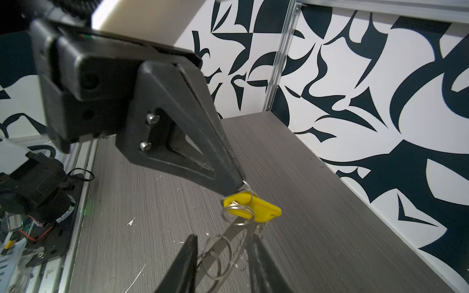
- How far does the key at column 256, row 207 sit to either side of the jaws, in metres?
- Probably 0.022 metres right.
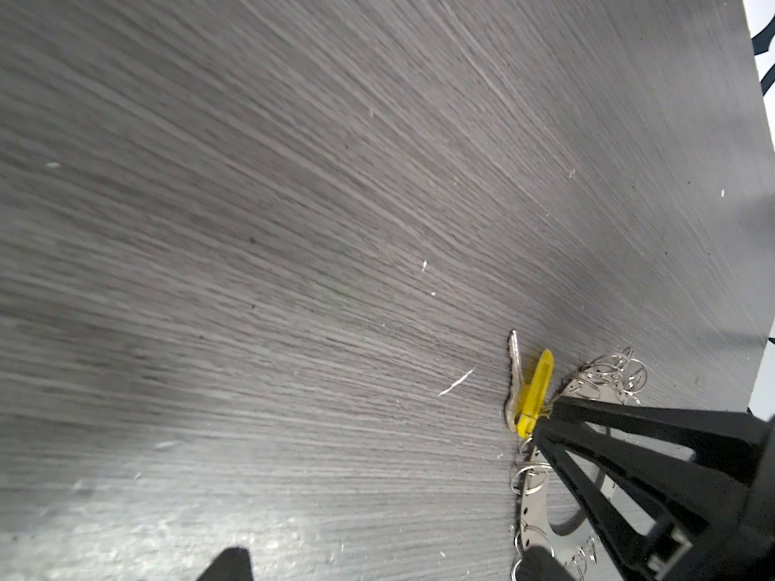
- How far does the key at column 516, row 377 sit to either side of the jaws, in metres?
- Probably 0.075 metres right.
